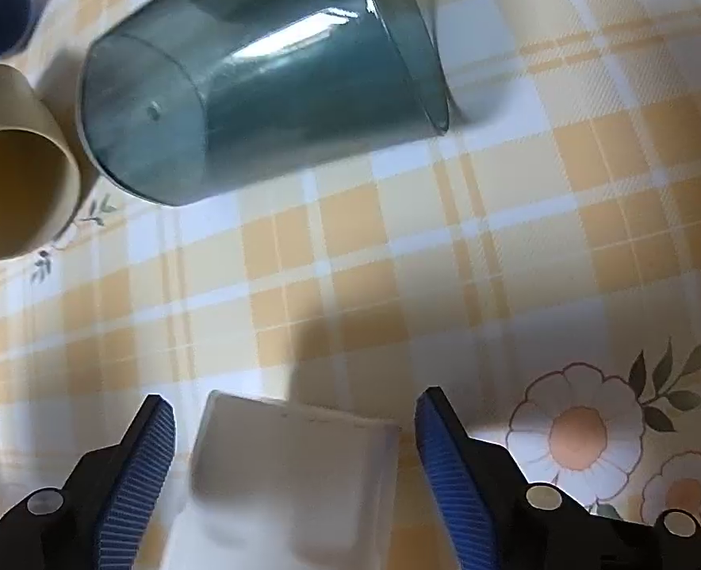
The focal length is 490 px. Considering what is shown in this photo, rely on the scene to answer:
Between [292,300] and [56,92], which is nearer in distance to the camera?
[292,300]

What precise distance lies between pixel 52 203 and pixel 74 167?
0.031 m

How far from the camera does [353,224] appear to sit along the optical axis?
5.79 inches

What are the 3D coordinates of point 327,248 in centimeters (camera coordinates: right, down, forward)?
(-0.7, -1.1, 14.9)

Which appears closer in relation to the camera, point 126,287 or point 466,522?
point 466,522

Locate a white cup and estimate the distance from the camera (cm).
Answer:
(276, 553), 8.2 cm

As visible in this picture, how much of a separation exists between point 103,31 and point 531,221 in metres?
0.235

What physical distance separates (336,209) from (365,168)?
0.016 meters

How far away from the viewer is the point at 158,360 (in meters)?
0.170

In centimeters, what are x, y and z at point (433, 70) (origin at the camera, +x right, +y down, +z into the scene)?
(2.6, -6.4, 13.6)

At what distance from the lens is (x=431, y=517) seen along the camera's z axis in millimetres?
127

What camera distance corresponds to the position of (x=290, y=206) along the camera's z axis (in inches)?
6.15

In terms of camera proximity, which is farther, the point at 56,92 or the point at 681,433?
the point at 56,92

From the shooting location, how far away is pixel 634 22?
0.119 m

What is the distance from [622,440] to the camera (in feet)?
0.363

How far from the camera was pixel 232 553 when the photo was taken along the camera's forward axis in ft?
0.270

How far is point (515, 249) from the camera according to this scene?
0.420 ft
